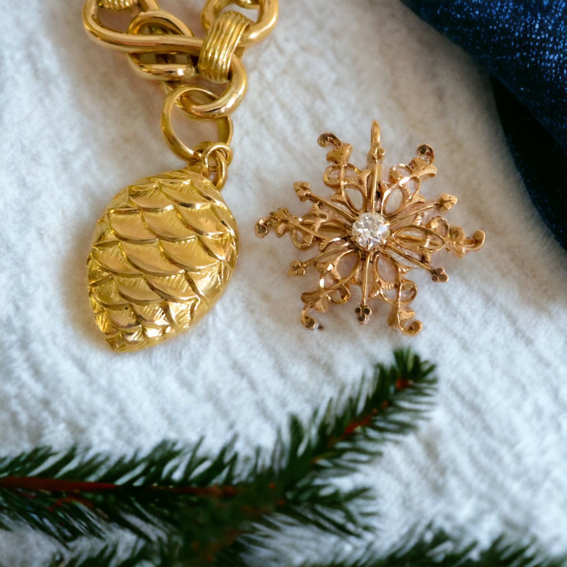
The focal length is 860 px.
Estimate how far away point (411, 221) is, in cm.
10.4
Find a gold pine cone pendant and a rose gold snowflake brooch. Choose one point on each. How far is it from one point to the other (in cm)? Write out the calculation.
Gold pine cone pendant: pixel (160, 257), depth: about 10.2 cm
Rose gold snowflake brooch: pixel (371, 232), depth: about 10.3 cm
Difference in the image plane: about 2.5 cm
Depth difference = 10.3 - 10.2 = 0.1 cm
Distance = sqrt(difference in the image plane^2 + depth difference^2) = sqrt(2.5^2 + 0.1^2) = 2.5 cm
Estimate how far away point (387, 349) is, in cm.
10.4
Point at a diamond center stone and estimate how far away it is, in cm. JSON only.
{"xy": [370, 230], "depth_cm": 10.3}
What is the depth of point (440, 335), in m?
0.104
